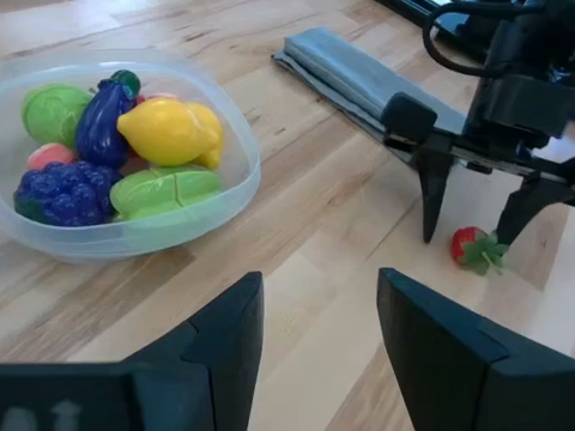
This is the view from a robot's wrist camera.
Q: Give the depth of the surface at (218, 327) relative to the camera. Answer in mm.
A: About 71 millimeters
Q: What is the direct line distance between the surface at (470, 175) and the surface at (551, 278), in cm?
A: About 12.5 centimeters
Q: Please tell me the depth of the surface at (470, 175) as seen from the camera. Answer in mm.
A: About 409 millimeters
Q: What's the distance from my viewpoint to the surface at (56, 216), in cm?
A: About 20.8 centimeters
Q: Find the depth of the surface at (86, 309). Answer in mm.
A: About 226 millimeters
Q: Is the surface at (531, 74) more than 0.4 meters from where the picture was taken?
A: No
